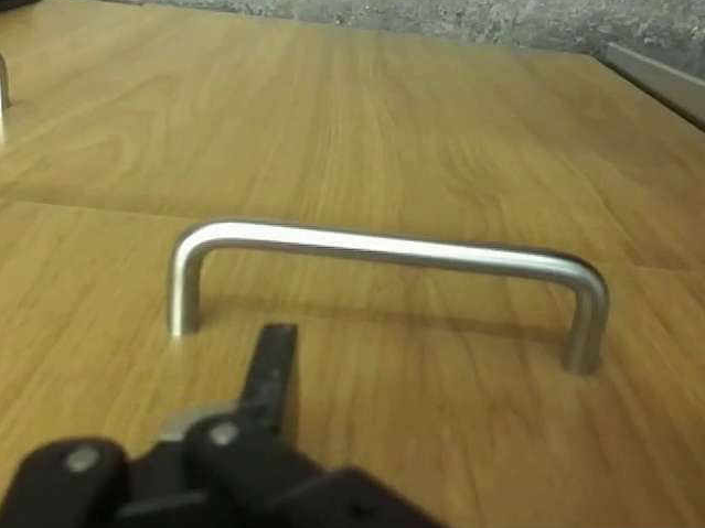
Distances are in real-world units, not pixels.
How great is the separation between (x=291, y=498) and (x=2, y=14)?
0.712 metres

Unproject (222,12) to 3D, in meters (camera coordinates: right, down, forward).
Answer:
(-0.143, -0.277, 0.884)

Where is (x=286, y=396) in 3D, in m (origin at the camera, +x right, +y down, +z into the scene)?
(-0.011, 0.022, 0.132)

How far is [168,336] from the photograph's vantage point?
0.740 feet

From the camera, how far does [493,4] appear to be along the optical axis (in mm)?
869

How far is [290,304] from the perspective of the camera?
0.249 metres

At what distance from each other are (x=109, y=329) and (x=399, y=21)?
72.2 centimetres

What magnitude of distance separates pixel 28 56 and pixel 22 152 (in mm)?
212

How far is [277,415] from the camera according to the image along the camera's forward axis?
0.127 metres

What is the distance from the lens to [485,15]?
87.5 cm

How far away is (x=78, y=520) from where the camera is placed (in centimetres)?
9.7

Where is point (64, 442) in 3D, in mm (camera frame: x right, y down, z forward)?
(-39, 24, 110)

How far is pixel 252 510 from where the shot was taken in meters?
0.099

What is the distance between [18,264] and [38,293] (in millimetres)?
22

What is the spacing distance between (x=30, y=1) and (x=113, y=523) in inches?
29.33

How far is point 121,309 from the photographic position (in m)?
0.237

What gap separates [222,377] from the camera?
0.210 metres

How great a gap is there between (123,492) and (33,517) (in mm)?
13
